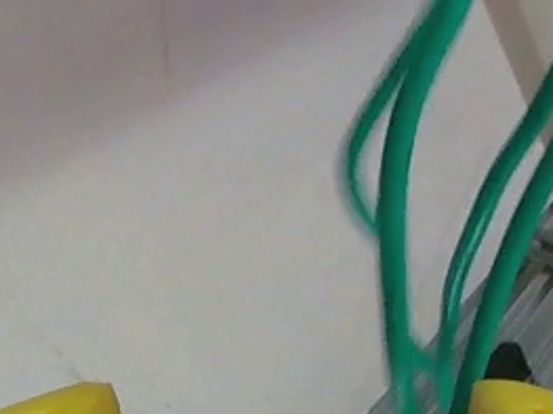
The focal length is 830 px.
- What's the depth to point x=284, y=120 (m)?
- I'd say 0.476 m.
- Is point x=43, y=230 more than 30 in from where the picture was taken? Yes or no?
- no
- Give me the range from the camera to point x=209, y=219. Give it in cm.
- Roughly 43.0 cm.
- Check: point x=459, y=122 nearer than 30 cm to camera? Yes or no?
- no
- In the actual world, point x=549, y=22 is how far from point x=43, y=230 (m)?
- About 0.489 m, straight-line.
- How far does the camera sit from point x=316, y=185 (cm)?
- 48.6 cm.
